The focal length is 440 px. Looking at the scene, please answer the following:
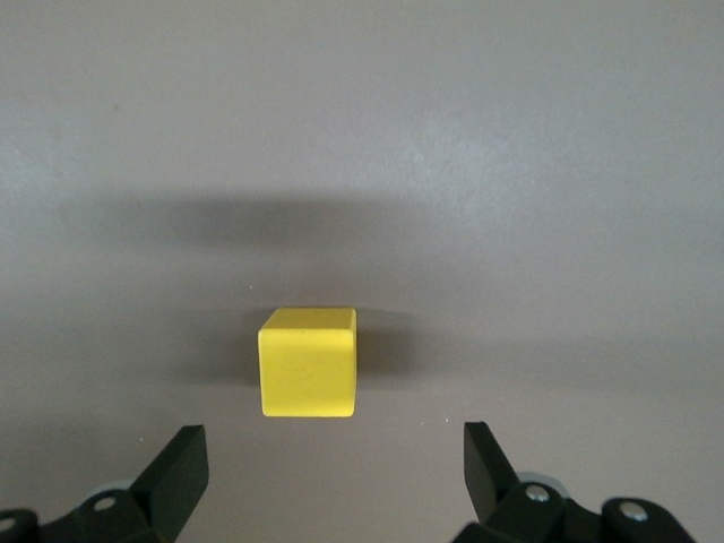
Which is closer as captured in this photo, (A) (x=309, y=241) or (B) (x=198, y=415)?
(A) (x=309, y=241)

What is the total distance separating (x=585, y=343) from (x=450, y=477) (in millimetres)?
128

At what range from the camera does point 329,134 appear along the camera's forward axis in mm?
260

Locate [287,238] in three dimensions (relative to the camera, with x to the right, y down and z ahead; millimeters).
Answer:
(-48, -22, 272)

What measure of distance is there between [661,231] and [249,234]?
0.835 ft

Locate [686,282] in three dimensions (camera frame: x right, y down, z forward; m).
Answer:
(0.202, 0.006, 0.273)

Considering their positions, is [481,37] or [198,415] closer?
[481,37]

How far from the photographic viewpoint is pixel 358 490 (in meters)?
0.300

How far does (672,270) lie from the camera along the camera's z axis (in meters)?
0.272

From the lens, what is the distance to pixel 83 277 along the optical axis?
0.277 meters

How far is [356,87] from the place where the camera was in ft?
0.838

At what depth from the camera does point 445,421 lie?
0.291 m

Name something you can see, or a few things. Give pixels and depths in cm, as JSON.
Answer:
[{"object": "block", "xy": [308, 362], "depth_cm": 23.8}]

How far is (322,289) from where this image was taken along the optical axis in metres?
0.277

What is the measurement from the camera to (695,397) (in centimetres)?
28.6

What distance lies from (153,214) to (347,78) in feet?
0.474

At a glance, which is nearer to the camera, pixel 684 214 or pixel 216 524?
pixel 684 214

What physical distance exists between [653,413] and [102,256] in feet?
1.223
